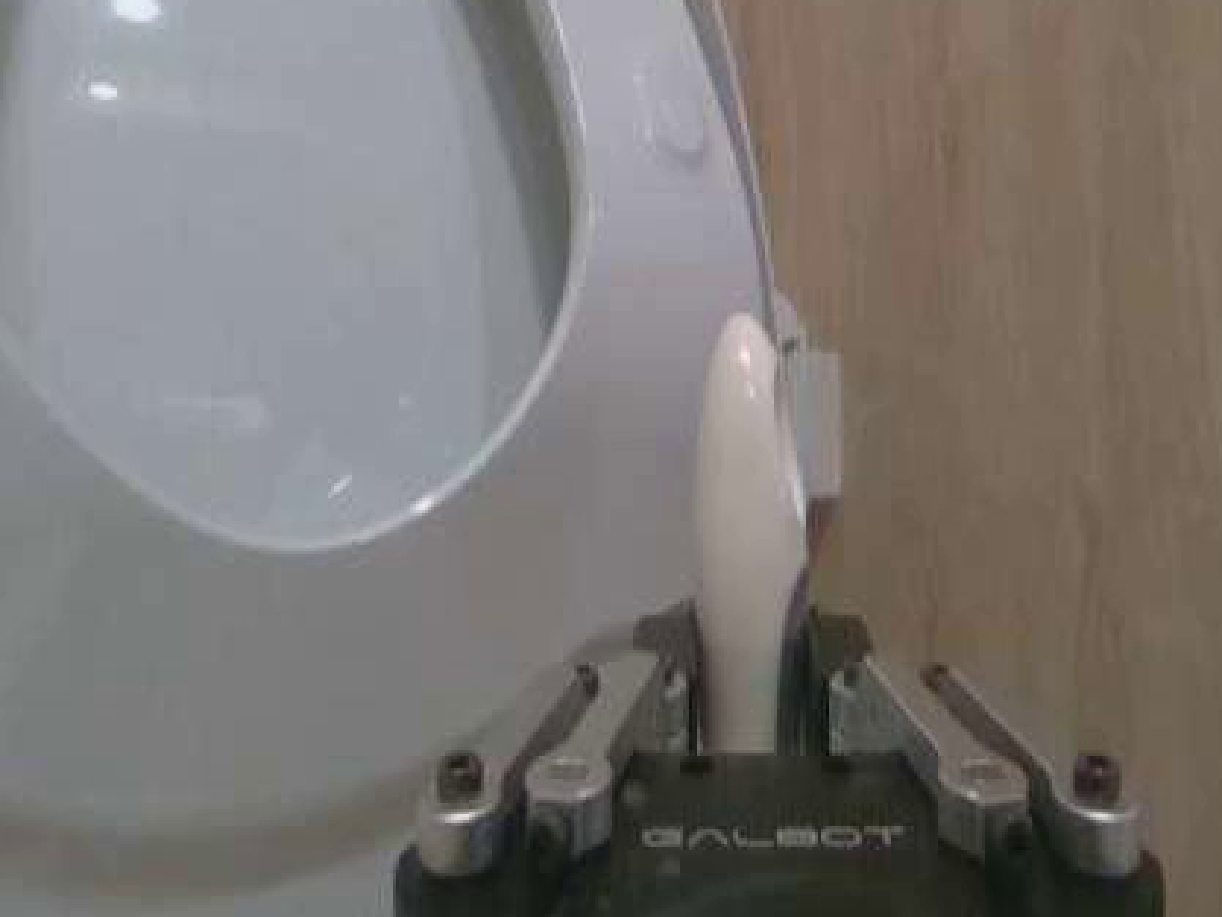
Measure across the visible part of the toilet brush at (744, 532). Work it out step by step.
True size: about 2.1 cm
Opposite edges: (699, 534), (807, 531)
Size in the image = sqrt((807 - 699)^2 + (534 - 531)^2) = 108 px
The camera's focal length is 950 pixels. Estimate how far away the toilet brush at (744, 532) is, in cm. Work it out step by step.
Distance = focal length * true size / size in the image = 950 * 2.1 / 108 = 18.5 cm
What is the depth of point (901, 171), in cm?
76.9
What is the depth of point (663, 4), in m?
0.427
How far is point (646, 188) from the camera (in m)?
0.378
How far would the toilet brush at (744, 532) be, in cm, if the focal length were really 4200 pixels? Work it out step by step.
Distance = focal length * true size / size in the image = 4200 * 2.1 / 108 = 81.7 cm
